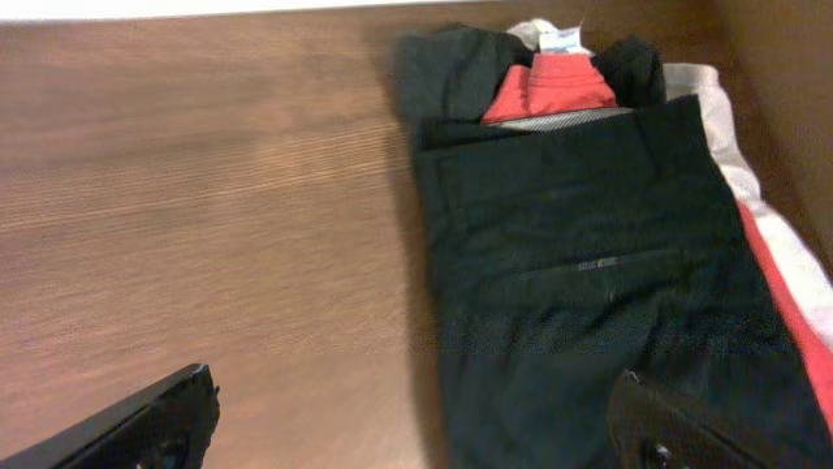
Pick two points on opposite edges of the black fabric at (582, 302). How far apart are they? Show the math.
Actual size ~ 22.0 cm
Opposite edges: (439, 320), (764, 280)
Apparent size = sqrt((764 - 439)**2 + (320 - 280)**2) = 327 px
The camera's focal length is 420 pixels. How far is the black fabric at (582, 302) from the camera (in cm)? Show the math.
Depth = focal length * actual size / apparent size = 420 * 22.0 / 327 = 28.3 cm
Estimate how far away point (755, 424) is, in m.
0.252
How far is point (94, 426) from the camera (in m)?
0.064
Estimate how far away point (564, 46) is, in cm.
31.5
